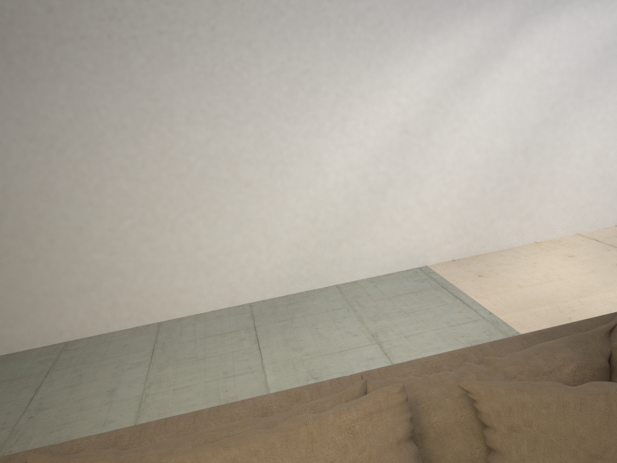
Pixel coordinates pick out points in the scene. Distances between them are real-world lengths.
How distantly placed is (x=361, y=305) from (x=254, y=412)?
2352 millimetres

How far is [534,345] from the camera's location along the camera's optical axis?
140 cm

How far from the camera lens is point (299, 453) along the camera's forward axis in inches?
44.0

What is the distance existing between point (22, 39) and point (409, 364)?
10.5 ft

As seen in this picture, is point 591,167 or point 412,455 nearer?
point 412,455

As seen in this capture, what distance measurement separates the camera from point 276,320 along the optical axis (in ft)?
12.1

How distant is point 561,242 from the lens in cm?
423

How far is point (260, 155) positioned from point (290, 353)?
1.34 m

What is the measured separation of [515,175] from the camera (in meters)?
4.19

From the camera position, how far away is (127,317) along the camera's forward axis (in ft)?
13.0

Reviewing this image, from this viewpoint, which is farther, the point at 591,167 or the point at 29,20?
the point at 591,167

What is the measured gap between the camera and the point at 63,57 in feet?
11.8

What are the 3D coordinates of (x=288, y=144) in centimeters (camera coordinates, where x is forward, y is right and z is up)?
(390, -13, 56)

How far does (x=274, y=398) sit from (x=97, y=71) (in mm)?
2866

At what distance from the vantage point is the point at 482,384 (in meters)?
1.21

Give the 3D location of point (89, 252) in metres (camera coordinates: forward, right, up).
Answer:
(3.84, -1.37, -0.13)

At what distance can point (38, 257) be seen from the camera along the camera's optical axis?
3.80 meters

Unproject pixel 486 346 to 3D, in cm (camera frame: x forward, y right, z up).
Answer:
(148, 43, -28)

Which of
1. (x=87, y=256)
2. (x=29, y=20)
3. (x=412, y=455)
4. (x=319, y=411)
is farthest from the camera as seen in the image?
(x=87, y=256)

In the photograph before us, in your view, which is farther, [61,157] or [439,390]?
[61,157]

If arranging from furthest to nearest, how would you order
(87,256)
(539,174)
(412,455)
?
(539,174) > (87,256) > (412,455)

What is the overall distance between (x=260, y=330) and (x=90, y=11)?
2.15 metres

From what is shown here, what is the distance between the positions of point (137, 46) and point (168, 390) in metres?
2.03
